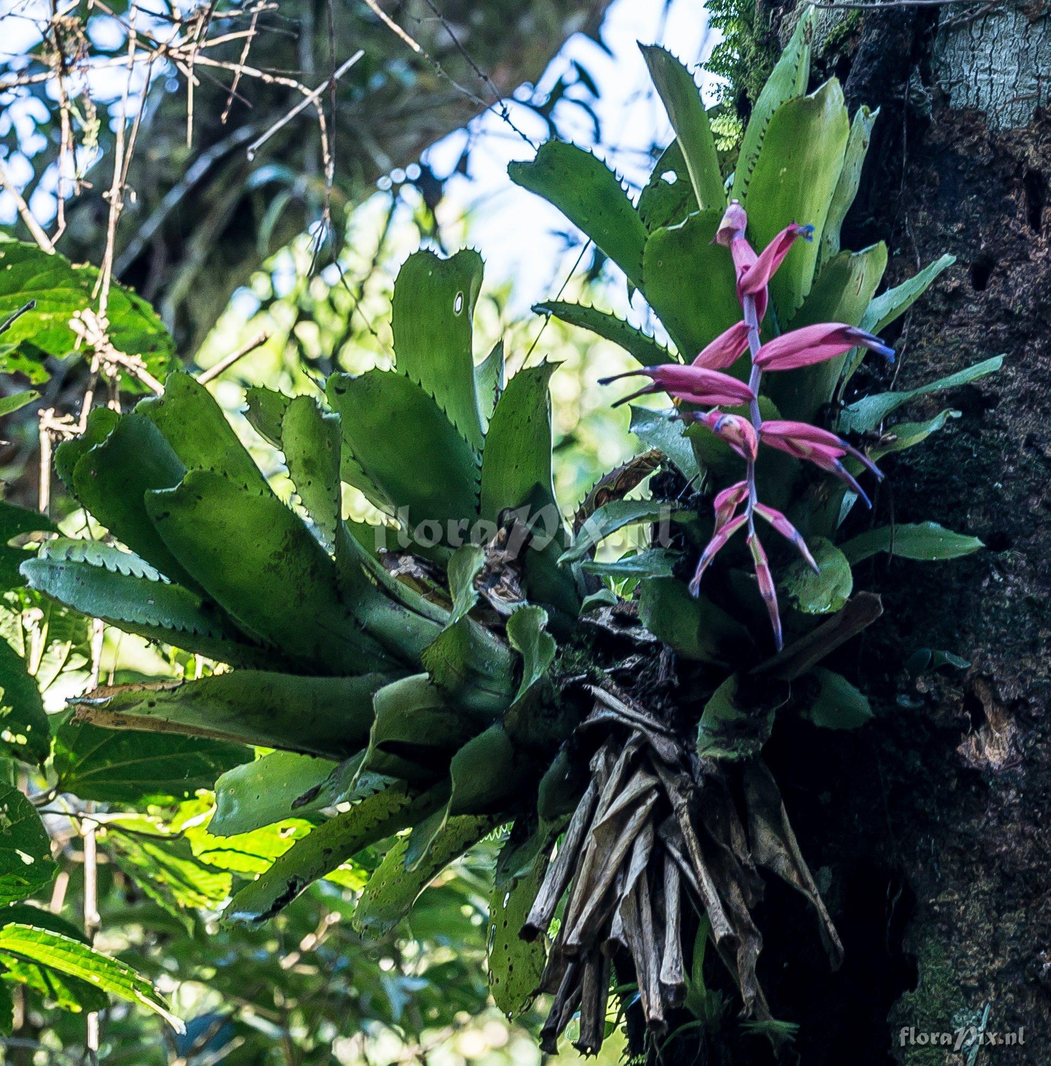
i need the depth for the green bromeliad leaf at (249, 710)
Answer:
Somewhere near 78.9 cm.
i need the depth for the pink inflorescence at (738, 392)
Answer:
Somewhere near 70.6 cm.
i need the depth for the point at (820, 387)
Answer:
Somewhere near 76.6 cm.
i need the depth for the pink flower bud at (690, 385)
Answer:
Somewhere near 70.9 cm.
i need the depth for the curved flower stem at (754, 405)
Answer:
Somewhere near 70.3 cm.
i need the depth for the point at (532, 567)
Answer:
Somewhere near 85.8 cm.
